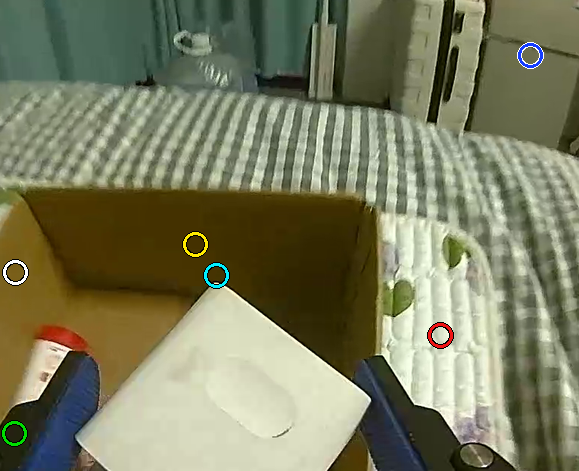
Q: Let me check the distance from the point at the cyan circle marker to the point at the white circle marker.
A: About 13.2 centimetres, straight-line.
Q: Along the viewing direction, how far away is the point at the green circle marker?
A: The depth is 7.2 centimetres.
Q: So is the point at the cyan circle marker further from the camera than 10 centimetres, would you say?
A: Yes
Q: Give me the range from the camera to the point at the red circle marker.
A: Somewhere near 30.3 centimetres.
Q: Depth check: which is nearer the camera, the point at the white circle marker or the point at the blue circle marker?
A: The closer one is the point at the white circle marker.
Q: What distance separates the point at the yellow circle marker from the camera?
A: Close to 28.4 centimetres.
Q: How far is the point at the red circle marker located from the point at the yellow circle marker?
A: Somewhere around 17.4 centimetres.
